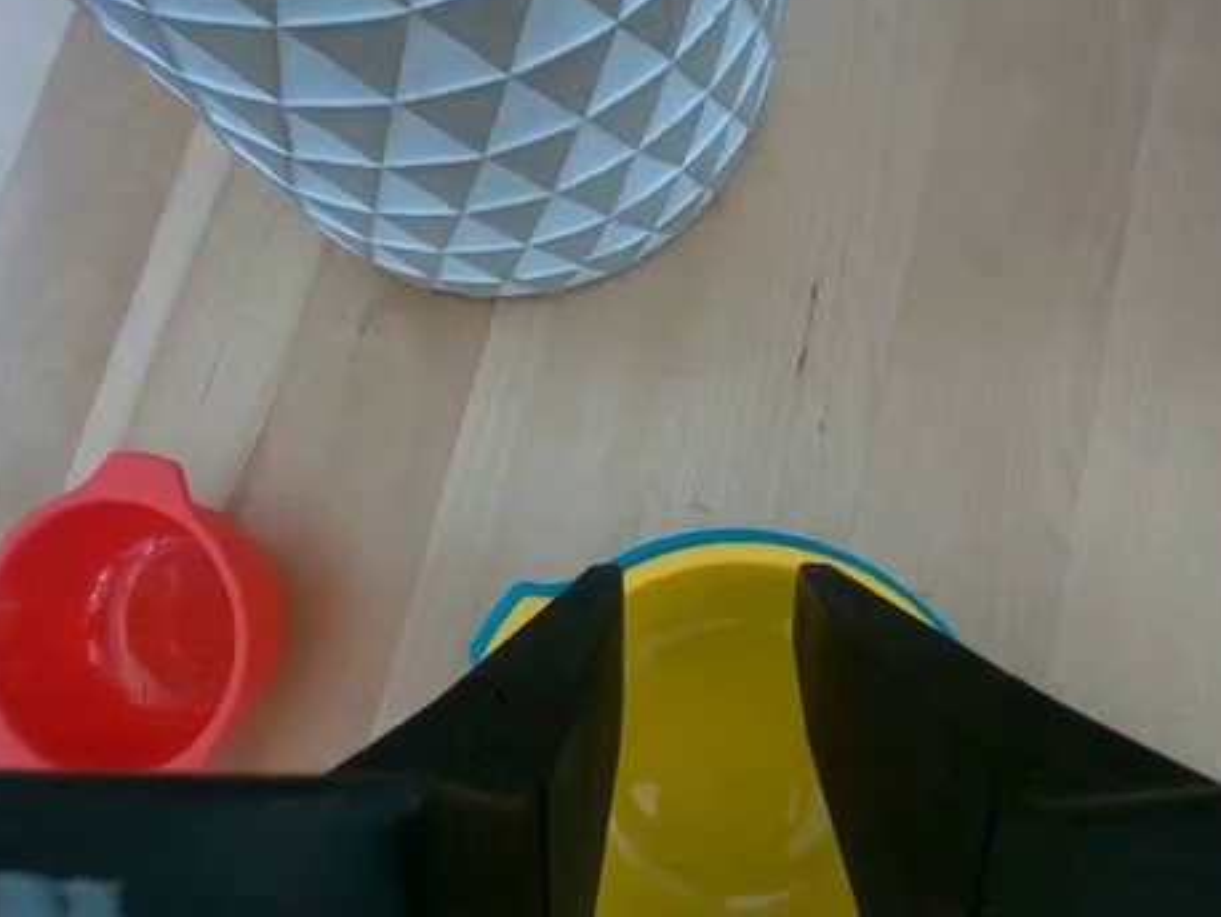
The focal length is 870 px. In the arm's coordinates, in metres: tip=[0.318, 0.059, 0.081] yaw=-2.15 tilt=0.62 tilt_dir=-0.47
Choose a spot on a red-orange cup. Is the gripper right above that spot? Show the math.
Red-orange cup: at (126, 611)
Spot straight below the gripper: (701, 634)
Gap right in the picture ≈ -0.131 m
Gap up in the picture ≈ 0.004 m
Picture right, in the arm's axes = (cos(yaw), sin(yaw)) = (cos(-2.15), sin(-2.15)) = (-0.547, -0.837)
Picture up, in the arm's axes = (-sin(yaw), cos(yaw)) = (0.837, -0.547)
Move = gap right * picture right + gap up * picture up = -0.131 * (-0.547, -0.837) + 0.004 * (0.837, -0.547) = (0.075, 0.107) m
Goal = tip + move = (0.318, 0.059) + (0.075, 0.107) = (0.393, 0.166) m
Distance to move = sqrt(0.075^2 + 0.107^2) = 0.131 m
Lined up (within 0.02 m)? 0.131 >= 0.02, so no
